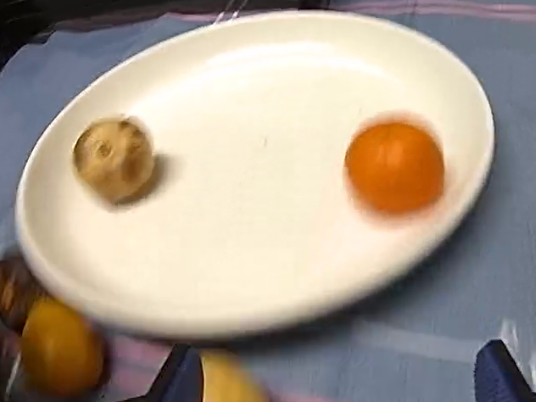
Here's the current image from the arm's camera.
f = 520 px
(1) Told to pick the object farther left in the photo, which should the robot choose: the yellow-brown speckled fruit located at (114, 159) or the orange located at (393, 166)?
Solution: The yellow-brown speckled fruit
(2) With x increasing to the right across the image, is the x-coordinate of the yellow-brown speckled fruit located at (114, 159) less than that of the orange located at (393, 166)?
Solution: Yes
